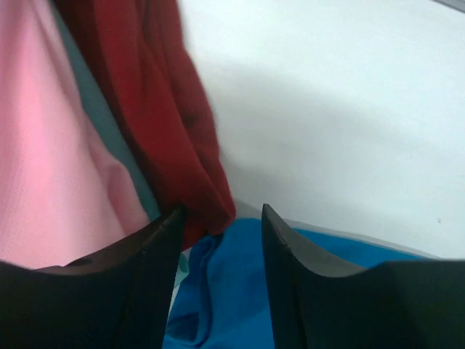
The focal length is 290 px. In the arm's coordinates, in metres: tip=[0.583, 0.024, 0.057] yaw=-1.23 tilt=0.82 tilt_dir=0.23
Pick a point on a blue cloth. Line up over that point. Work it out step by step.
Blue cloth: pixel (220, 310)
Where the gripper would land: (219, 205)
Error right in the picture ≈ 0.002 m
Error up in the picture ≈ -0.073 m
Picture right, in the arm's axes = (cos(yaw), sin(yaw)) = (cos(-1.23), sin(-1.23)) = (0.334, -0.942)
Picture up, in the arm's axes = (-sin(yaw), cos(yaw)) = (0.942, 0.334)
Move = error right · picture right + error up · picture up = 0.002 · (0.334, -0.942) + (-0.073) · (0.942, 0.334) = (-0.068, -0.026) m
New position = tip + move = (0.583, 0.024) + (-0.068, -0.026) = (0.515, -0.002) m
Distance to move = √((-0.068)² + (-0.026)²) = 0.073 m
Already lined up (within 0.02 m)? 0.073 ≥ 0.02, so no
